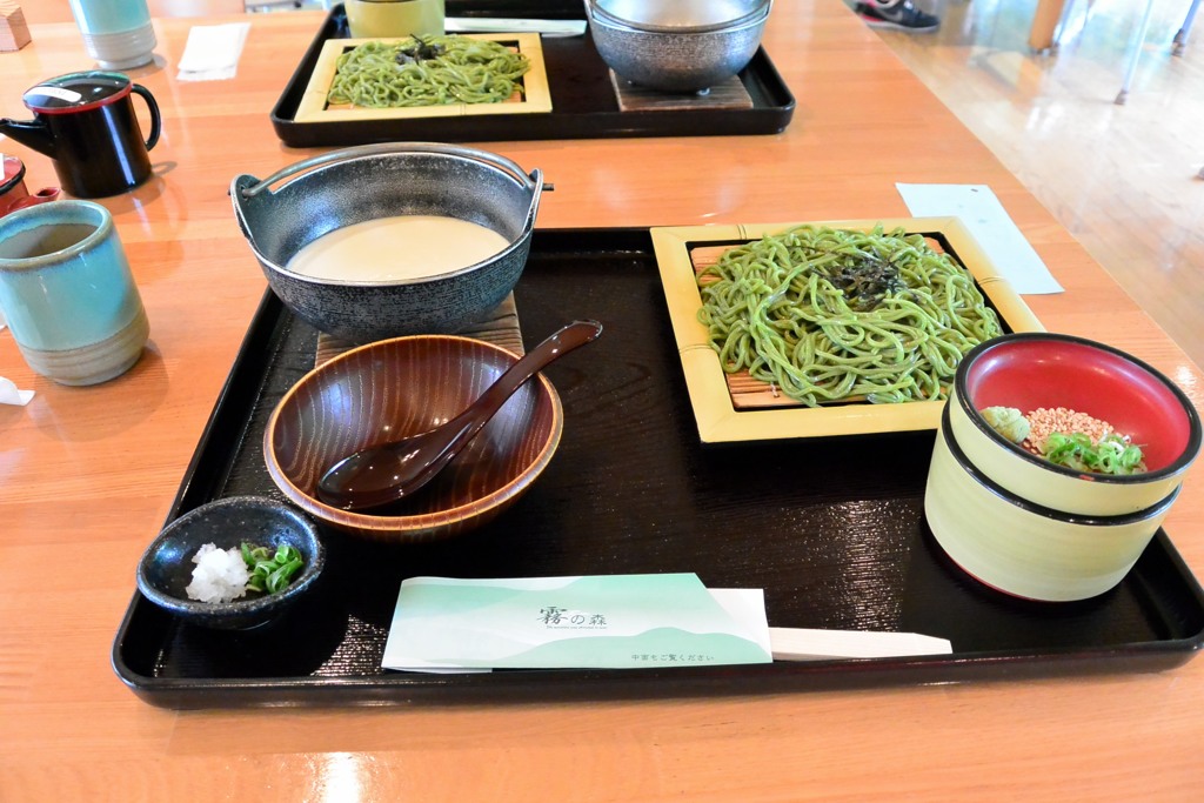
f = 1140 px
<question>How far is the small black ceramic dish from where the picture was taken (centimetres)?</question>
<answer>Approx. 44.8 centimetres</answer>
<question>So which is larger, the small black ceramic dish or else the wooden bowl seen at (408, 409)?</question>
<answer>The wooden bowl</answer>
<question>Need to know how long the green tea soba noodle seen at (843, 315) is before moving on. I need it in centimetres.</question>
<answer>Approx. 14.4 centimetres</answer>
